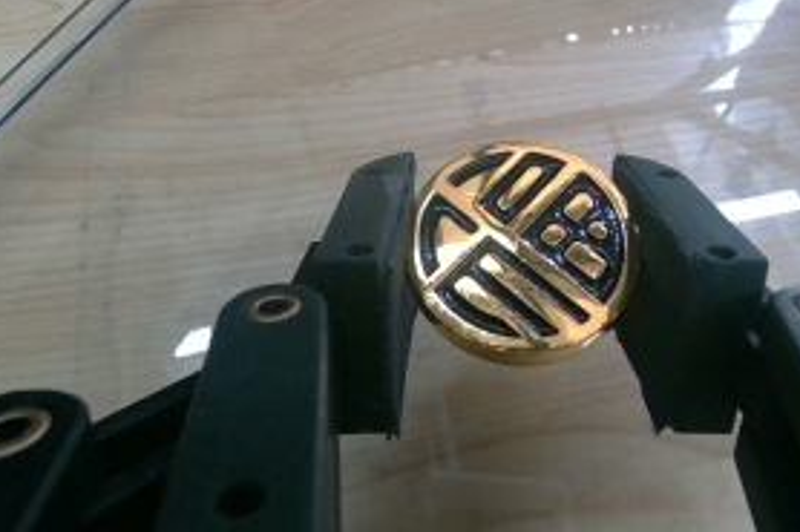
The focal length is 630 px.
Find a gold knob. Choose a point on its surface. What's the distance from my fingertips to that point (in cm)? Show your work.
Where the fingertips would meet: at (508, 228), depth ≈ 11.4 cm
Gold knob: at (519, 251), depth ≈ 9.0 cm
Forward = object depth - fingertip depth = 9.0 - 11.4 = -2.4 cm
Right of the fingertips ≈ 0.0 cm
Down from the fingertips ≈ 0.2 cm
Total distance = √(forward² + right² + down²) = √((-2.4)² + 0.0² + 0.2²) = 2.4 cm
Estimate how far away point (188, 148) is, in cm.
15.9
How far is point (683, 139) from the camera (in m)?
0.160
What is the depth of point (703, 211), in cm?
8.5
